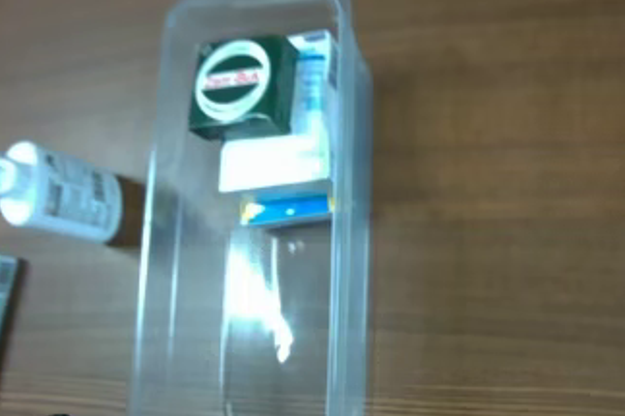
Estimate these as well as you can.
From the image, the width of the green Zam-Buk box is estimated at 0.067 m.
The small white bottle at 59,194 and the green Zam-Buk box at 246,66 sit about 0.173 m from each other.
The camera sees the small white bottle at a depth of 0.449 m.
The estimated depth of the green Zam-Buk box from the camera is 0.403 m.
